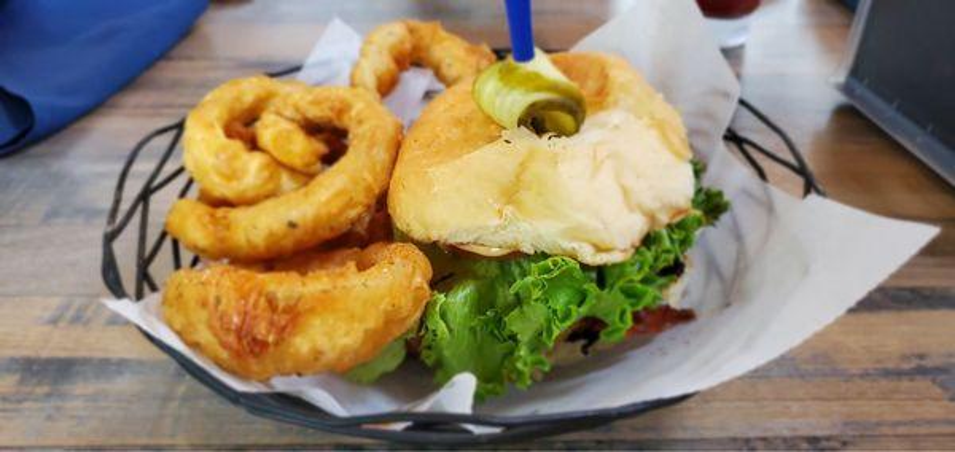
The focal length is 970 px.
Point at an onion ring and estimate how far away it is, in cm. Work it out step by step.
Location: (300, 311)
Edges: (169, 323), (427, 292)
Apparent size = √((427 - 169)² + (323 - 292)²) = 260 px
True size ≈ 8.6 cm
Distance from the camera = focal length × true size / apparent size = 970 × 8.6 / 260 = 32.1 cm
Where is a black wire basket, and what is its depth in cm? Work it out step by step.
Location: (293, 405)
Edges: (102, 271), (822, 194)
Apparent size = √((822 - 102)² + (271 - 194)²) = 724 px
True size ≈ 24.9 cm
Distance from the camera = focal length × true size / apparent size = 970 × 24.9 / 724 = 33.4 cm
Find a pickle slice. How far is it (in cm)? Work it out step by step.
Location: (530, 96)
Edges: (475, 80), (584, 112)
Apparent size = √((584 - 475)² + (112 - 80)²) = 114 px
True size ≈ 4.0 cm
Distance from the camera = focal length × true size / apparent size = 970 × 4.0 / 114 = 34.0 cm
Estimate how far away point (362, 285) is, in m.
0.319
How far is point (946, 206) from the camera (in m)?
0.455
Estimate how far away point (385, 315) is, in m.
0.320
